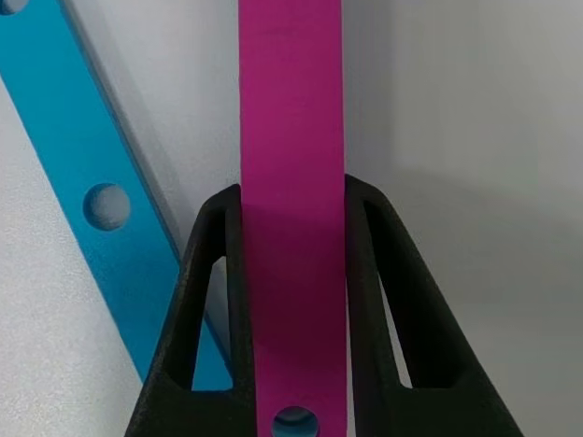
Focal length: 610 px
The nearer to the camera, of point x=451, y=395 and the slanted blue bar seen at x=70, y=157, is point x=451, y=395.
The z-distance from the camera to the pink bar seen at x=288, y=73 is 114 millimetres.
The direct distance between the pink bar seen at x=288, y=73 and point x=289, y=327 works out to 48 millimetres.
In this image, the depth of point x=319, y=240 is roughly 117 millimetres.
Measured in 3D, the distance from point x=41, y=25 to the slanted blue bar seen at x=70, y=157 is 29 millimetres.
The range from the camera to point x=99, y=422 is 130 millimetres.
In this image, the depth of point x=289, y=327 is roughly 118 millimetres.
